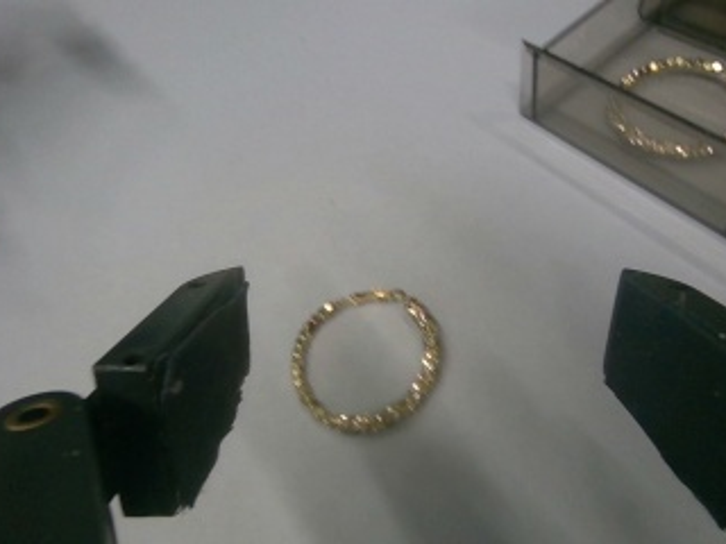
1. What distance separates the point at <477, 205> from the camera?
Roughly 6.4 inches
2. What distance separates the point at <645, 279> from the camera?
Roughly 3.3 inches
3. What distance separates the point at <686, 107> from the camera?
Roughly 6.4 inches
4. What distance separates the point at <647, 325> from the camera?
Roughly 3.2 inches
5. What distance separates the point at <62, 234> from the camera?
Roughly 7.9 inches
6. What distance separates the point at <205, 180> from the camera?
Roughly 7.9 inches
